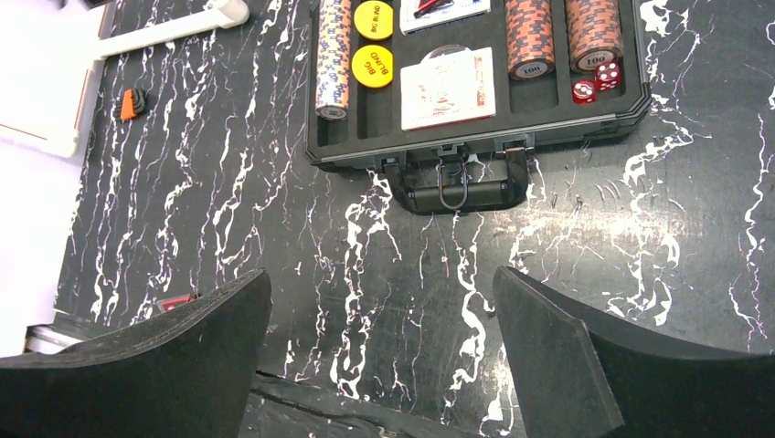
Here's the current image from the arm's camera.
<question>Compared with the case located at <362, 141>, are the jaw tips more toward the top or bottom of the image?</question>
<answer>bottom</answer>
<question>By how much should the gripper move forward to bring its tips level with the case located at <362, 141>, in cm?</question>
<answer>around 24.9 cm</answer>
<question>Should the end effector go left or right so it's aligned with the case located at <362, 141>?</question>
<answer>left</answer>
